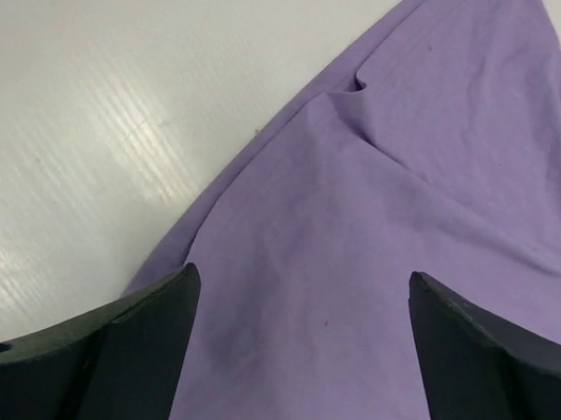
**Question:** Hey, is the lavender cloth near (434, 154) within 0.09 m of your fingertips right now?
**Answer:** No

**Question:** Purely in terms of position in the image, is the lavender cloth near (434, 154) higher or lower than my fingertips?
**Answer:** Higher

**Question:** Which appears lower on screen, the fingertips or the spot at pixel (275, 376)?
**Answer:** The spot at pixel (275, 376)

